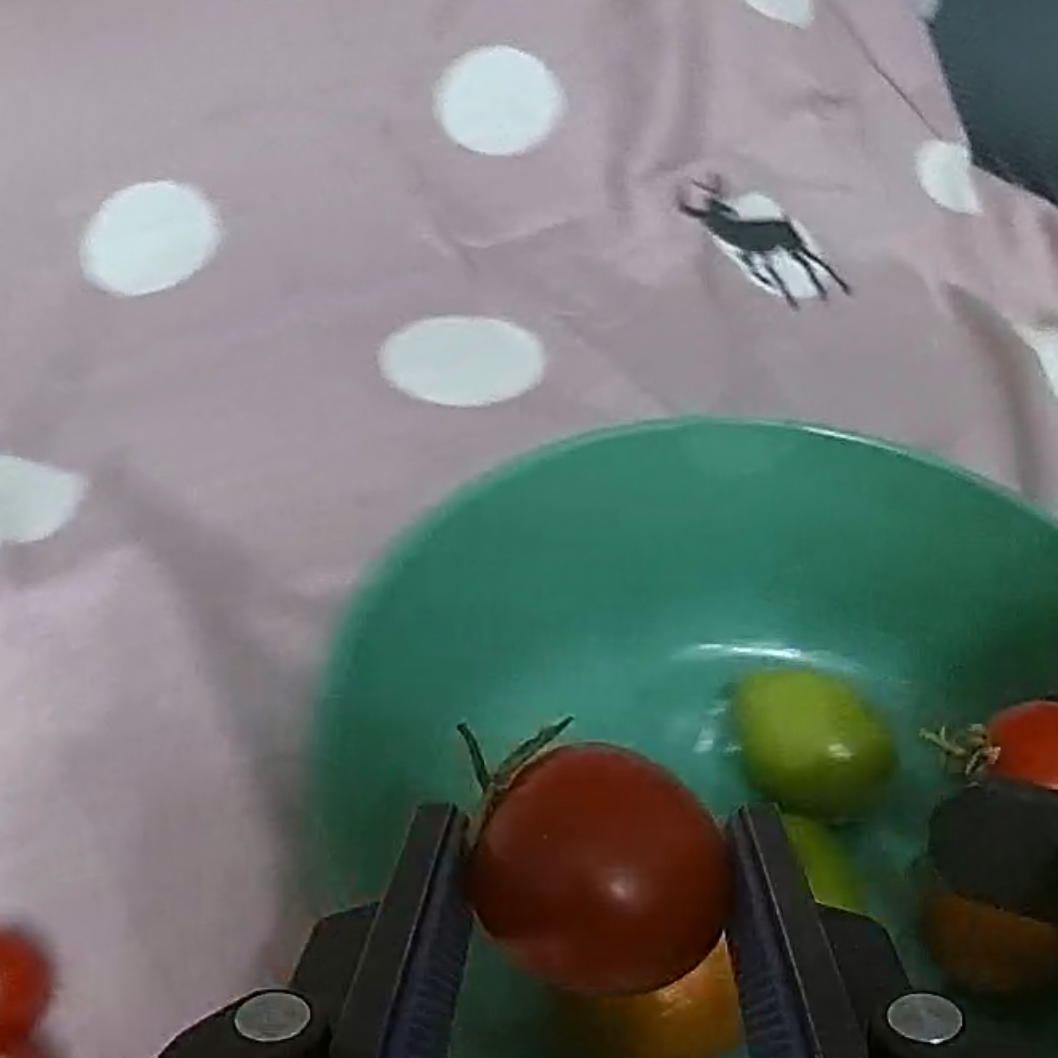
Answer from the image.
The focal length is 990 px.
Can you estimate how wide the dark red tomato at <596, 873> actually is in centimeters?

3.1 centimetres

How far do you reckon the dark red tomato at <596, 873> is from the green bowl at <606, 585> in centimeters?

17.1 centimetres

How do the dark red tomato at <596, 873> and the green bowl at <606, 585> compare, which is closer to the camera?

The dark red tomato

